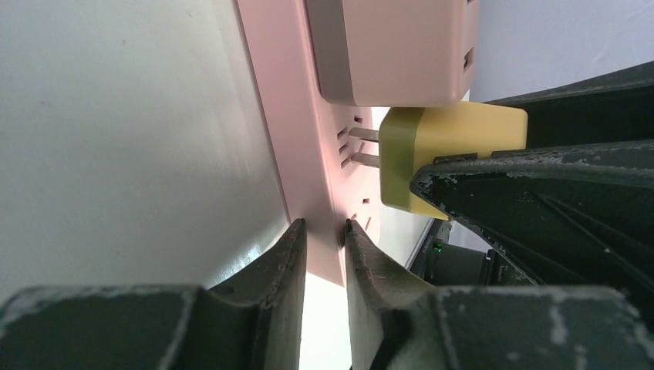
Query: What depth would a depth sensor at the camera report for the yellow plug seen at (x=451, y=150)?
Result: Depth: 10.6 centimetres.
Query: How much distance separates the camera from the pink power strip seen at (x=301, y=116)?
Result: Roughly 11.9 centimetres from the viewpoint.
Query: Estimate depth: the spot at (x=58, y=316).
Result: 3.2 centimetres, roughly.
Query: Which lies at the greater depth: the spot at (x=162, y=230) or the spot at (x=534, y=30)?
Result: The spot at (x=534, y=30) lies farther out.
Query: From the camera, how far is the spot at (x=262, y=162)?
Result: About 13.6 centimetres from the camera.
